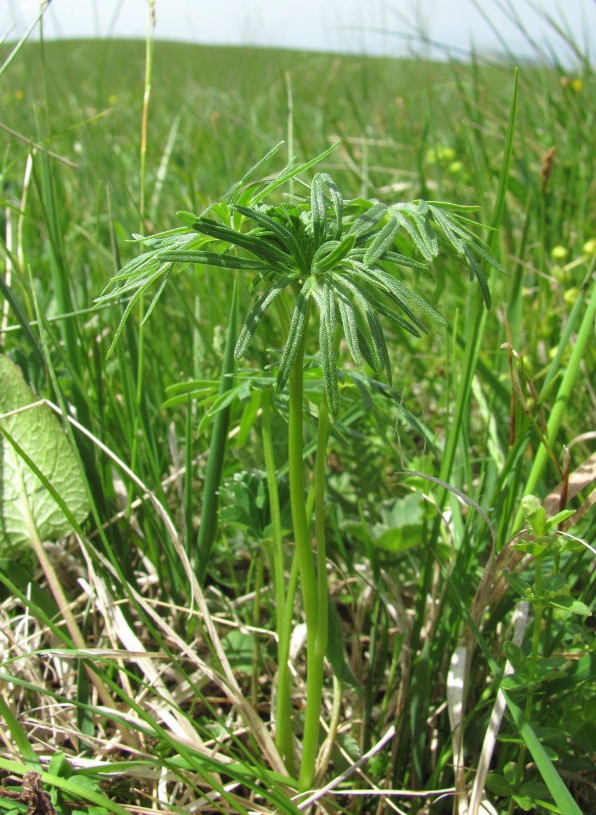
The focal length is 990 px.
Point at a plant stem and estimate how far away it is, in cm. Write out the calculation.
Location: (304, 571)
Edges: (304, 333), (311, 783)
Apparent size = √((311 − 304)² + (783 − 333)²) = 450 px
Physical size ≈ 13.2 cm
Distance = focal length × physical size ÷ apparent size = 990 × 13.2 ÷ 450 = 29.0 cm
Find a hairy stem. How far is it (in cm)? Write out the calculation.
Location: (280, 594)
Edges: (268, 389), (290, 773)
Apparent size = √((290 − 268)² + (773 − 389)²) = 385 px
Physical size ≈ 12.2 cm
Distance = focal length × physical size ÷ apparent size = 990 × 12.2 ÷ 385 = 31.4 cm
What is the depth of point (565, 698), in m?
0.308
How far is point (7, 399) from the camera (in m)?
0.386
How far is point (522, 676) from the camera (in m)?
0.290
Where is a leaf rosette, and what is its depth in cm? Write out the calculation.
Location: (316, 266)
Edges: (130, 262), (499, 269)
Apparent size = √((499 − 130)² + (269 − 262)²) = 369 px
Physical size ≈ 9.7 cm
Distance = focal length × physical size ÷ apparent size = 990 × 9.7 ÷ 369 = 26.0 cm
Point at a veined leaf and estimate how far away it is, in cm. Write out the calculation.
Location: (327, 344)
Edges: (325, 279), (333, 415)
Apparent size = √((333 − 325)² + (415 − 279)²) = 136 px
Physical size ≈ 3.4 cm
Distance = focal length × physical size ÷ apparent size = 990 × 3.4 ÷ 136 = 24.8 cm
